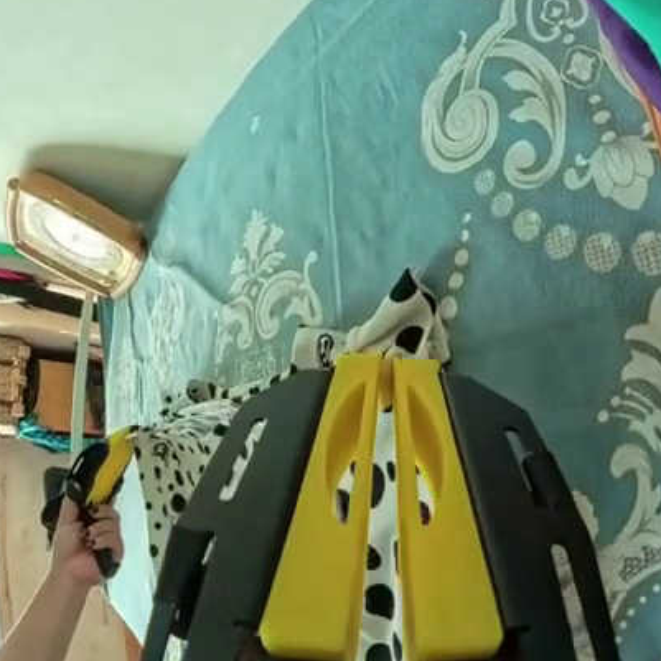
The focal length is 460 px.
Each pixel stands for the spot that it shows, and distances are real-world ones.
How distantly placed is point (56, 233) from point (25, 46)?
0.655 metres

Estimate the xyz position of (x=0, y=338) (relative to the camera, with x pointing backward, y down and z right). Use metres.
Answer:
(-2.595, 0.012, -2.145)

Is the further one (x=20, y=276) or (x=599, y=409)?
(x=20, y=276)

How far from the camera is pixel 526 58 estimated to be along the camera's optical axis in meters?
0.287

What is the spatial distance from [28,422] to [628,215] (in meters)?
3.380

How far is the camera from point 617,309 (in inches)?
8.45

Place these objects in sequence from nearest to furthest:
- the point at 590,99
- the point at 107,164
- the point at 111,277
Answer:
the point at 590,99 → the point at 107,164 → the point at 111,277

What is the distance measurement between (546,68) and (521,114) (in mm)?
39

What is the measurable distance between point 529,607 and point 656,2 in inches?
5.74

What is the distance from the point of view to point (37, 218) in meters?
1.150

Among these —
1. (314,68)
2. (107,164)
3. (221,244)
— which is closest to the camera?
(314,68)

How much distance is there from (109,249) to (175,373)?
0.563 m

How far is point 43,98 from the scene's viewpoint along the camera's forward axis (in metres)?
0.796

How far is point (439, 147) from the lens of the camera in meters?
0.350

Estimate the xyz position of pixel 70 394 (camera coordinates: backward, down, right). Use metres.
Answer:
(-2.912, 0.408, -1.807)

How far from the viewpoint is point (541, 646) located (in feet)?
0.167

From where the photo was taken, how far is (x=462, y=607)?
59 millimetres

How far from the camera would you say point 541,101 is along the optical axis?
273mm

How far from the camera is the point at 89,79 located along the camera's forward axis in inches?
30.17

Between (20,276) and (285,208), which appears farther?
(20,276)

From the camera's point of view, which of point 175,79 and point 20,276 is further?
point 20,276

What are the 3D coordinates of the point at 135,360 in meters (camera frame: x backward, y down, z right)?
(-1.174, 0.071, -0.518)

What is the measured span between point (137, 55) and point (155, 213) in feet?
1.689
